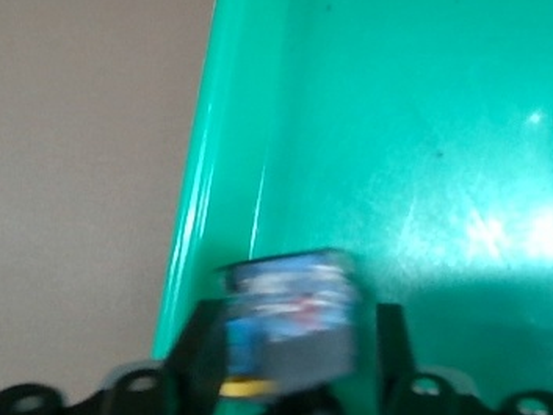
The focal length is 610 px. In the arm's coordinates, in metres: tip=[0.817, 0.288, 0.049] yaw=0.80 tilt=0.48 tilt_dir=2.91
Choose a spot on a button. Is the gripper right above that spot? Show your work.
Button: pixel (293, 324)
Where the gripper would land: (315, 336)
Gap right in the picture ≈ -0.006 m
Gap up in the picture ≈ 0.003 m
Picture right, in the arm's axes = (cos(yaw), sin(yaw)) = (cos(0.80), sin(0.80)) = (0.697, 0.717)
Picture up, in the arm's axes = (-sin(yaw), cos(yaw)) = (-0.717, 0.697)
Move = gap right * picture right + gap up * picture up = -0.006 * (0.697, 0.717) + 0.003 * (-0.717, 0.697) = (-0.006, -0.002) m
Goal = tip + move = (0.817, 0.288) + (-0.006, -0.002) = (0.811, 0.286) m
Distance to move = sqrt((-0.006)^2 + (-0.002)^2) = 0.006 m
Lined up (within 0.02 m)? 0.006 < 0.02, so yes
